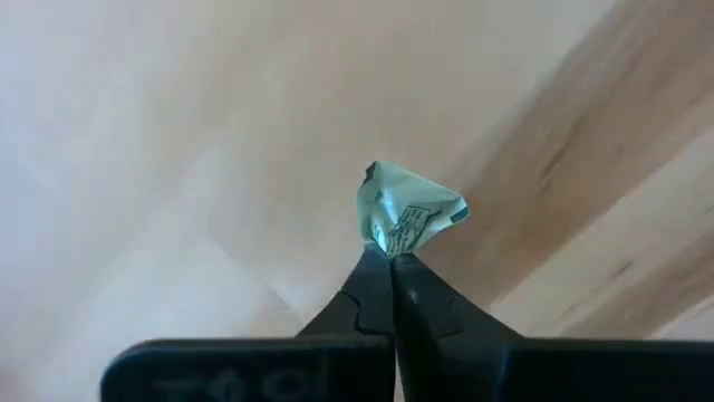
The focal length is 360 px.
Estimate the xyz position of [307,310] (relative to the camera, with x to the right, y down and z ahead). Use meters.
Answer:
(-0.019, 0.038, 0.130)

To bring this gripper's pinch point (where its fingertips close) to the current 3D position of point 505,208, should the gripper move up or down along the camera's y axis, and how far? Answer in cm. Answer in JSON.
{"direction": "up", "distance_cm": 1.8}

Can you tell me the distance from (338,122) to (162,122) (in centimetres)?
5.8

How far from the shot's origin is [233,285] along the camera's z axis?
130mm

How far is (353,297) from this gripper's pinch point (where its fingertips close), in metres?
0.038

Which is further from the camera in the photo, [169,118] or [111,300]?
[111,300]

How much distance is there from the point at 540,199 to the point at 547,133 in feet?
0.065

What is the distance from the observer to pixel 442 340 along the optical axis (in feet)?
0.194

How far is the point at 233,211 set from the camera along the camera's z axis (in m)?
0.122

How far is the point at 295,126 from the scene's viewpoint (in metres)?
0.112

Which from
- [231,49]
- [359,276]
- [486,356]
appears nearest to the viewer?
[486,356]

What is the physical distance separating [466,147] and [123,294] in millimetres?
135

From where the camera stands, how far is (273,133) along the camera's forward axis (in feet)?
0.373

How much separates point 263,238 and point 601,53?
0.116m

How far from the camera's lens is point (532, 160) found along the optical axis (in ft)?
0.353

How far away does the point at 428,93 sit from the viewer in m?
0.106

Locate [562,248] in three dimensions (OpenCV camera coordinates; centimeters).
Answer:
(6.5, 1.4, 11.4)

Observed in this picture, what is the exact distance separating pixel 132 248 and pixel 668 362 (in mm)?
148

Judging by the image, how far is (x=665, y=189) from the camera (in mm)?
106

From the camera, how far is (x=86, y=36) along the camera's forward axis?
11.1 centimetres

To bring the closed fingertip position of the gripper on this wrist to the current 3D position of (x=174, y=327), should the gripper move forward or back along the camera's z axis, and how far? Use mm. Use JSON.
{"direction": "forward", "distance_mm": 29}

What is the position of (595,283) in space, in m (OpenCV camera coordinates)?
(0.076, 0.025, 0.116)

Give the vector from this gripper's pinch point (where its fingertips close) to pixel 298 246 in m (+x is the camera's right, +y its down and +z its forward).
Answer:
(-0.031, -0.005, 0.014)

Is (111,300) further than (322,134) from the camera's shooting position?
Yes

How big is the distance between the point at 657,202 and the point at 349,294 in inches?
3.89

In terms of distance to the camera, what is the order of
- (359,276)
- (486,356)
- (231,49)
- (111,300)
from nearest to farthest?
1. (486,356)
2. (359,276)
3. (231,49)
4. (111,300)
